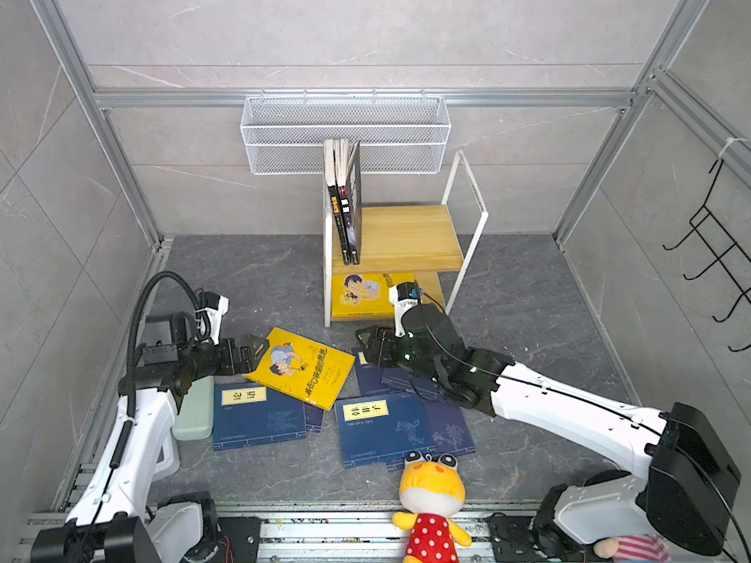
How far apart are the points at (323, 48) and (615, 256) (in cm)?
86.7
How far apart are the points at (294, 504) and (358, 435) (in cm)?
17.5
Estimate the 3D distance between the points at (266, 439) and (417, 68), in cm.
83.0
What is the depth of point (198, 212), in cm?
121.5
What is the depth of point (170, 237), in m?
1.251
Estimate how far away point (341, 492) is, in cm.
80.5
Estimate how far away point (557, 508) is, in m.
0.640
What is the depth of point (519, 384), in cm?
54.7
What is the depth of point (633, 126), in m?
0.981
